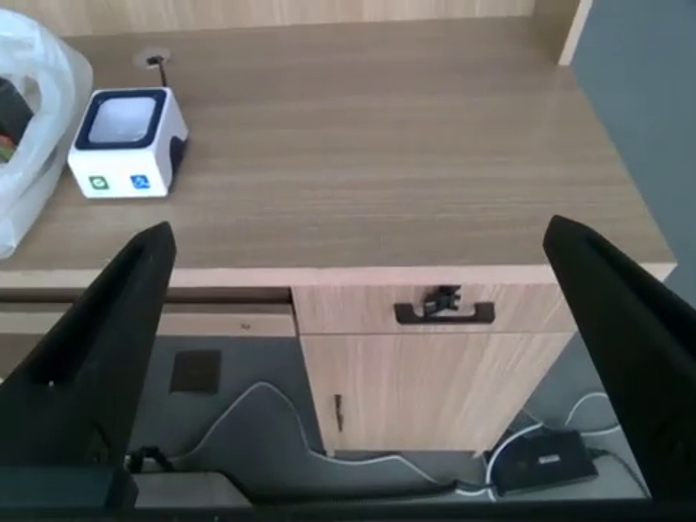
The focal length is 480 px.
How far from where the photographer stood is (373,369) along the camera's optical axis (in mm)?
681

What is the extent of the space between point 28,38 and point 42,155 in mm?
195

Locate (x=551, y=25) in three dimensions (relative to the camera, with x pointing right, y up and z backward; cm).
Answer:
(28.0, 32.5, -66.7)

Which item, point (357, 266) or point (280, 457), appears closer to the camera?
point (357, 266)

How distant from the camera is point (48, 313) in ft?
1.701

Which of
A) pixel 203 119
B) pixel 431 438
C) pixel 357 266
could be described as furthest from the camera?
pixel 431 438

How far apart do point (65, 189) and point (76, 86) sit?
13.0 centimetres

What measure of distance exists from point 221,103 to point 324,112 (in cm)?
13.5

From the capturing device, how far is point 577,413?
1.163 metres

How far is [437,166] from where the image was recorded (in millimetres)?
531

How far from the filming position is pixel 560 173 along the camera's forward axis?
1.724 ft

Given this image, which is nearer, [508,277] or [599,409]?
[508,277]

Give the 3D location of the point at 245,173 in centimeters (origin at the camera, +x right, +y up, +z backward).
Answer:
(-11.6, 9.8, -52.5)

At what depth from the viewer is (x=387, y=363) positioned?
667mm

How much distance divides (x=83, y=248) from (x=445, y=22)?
23.49 inches

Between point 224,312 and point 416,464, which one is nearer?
point 224,312

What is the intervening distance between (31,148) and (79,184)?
6.3 cm

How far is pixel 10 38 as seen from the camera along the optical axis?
0.544m

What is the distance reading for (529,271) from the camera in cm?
45.5

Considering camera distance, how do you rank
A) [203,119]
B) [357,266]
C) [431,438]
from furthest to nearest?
[431,438], [203,119], [357,266]

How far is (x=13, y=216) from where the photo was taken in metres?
0.445

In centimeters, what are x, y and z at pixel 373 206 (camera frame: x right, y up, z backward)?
(2.5, 5.6, -49.5)

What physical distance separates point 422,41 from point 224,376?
799mm
